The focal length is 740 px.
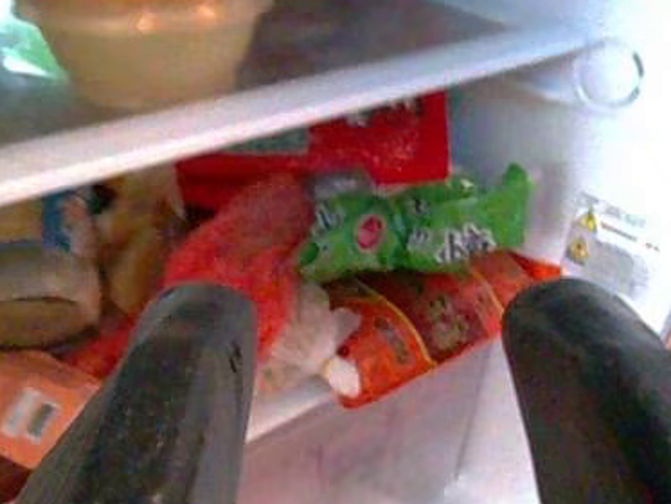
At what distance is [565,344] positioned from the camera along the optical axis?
0.274 feet

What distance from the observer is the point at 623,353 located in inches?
3.05

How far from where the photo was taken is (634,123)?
49.6cm

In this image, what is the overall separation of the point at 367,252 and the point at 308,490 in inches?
8.00

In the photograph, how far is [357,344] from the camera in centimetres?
47.4

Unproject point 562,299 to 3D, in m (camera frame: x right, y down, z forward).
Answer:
(0.029, 0.006, 0.092)

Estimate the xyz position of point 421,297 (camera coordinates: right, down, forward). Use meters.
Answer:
(0.060, 0.032, 0.505)

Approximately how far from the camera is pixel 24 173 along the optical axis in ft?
0.918

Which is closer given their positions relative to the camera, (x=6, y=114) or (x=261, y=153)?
(x=6, y=114)

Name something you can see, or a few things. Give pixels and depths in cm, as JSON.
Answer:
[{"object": "lidded beige bowl", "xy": [143, 11], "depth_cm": 31.3}]

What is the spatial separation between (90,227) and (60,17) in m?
0.146

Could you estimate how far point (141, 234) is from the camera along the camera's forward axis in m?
0.445

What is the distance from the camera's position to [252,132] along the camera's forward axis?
330 mm

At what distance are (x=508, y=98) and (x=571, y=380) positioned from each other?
501 millimetres

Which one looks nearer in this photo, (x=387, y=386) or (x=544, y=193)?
(x=387, y=386)

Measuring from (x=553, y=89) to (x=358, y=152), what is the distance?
15.1 cm

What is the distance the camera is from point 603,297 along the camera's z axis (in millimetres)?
93

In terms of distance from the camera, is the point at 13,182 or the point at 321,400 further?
the point at 321,400
